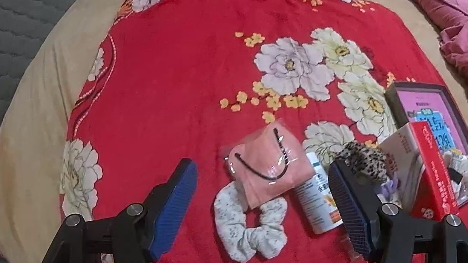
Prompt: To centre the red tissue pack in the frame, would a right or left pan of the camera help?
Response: Right.

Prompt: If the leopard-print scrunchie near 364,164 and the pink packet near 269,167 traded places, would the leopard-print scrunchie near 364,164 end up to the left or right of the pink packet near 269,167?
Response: Left.

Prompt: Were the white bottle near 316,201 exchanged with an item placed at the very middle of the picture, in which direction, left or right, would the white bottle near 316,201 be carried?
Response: Left.

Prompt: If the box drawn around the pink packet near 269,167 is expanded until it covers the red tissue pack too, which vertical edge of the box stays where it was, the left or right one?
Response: Left.

